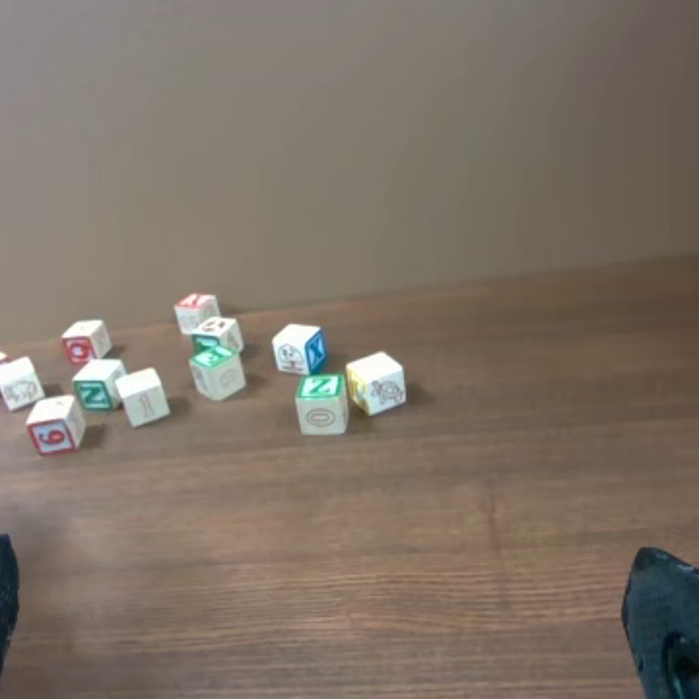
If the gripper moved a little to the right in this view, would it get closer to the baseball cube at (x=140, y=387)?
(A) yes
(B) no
B
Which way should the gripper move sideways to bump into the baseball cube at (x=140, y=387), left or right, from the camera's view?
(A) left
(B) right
A
